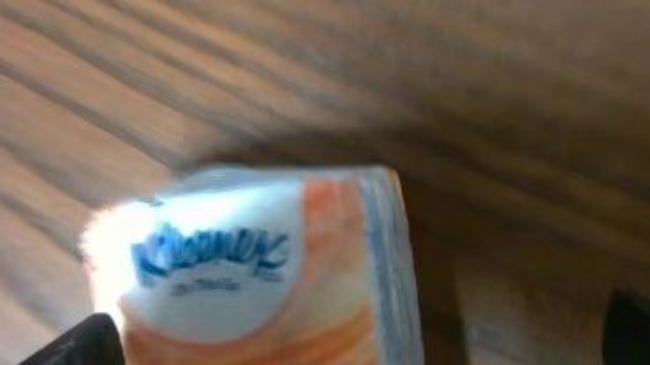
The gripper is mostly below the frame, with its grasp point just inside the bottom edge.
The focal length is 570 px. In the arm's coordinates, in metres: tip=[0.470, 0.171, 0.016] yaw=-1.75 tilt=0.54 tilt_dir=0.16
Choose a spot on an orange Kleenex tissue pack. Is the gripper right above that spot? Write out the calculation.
Orange Kleenex tissue pack: pixel (252, 274)
Spot straight below the gripper: (345, 355)
Gap right in the image ≈ -0.014 m
Gap up in the image ≈ 0.014 m
Image right, in the arm's axes = (cos(yaw), sin(yaw)) = (cos(-1.75), sin(-1.75)) = (-0.178, -0.984)
Image up, in the arm's axes = (-sin(yaw), cos(yaw)) = (0.984, -0.178)
Move = gap right * image right + gap up * image up = -0.014 * (-0.178, -0.984) + 0.014 * (0.984, -0.178) = (0.016, 0.011) m
Target = tip + move = (0.470, 0.171) + (0.016, 0.011) = (0.486, 0.182) m
Length of the move = sqrt(0.016^2 + 0.011^2) = 0.019 m
Lined up (within 0.02 m)? 0.019 < 0.02, so yes
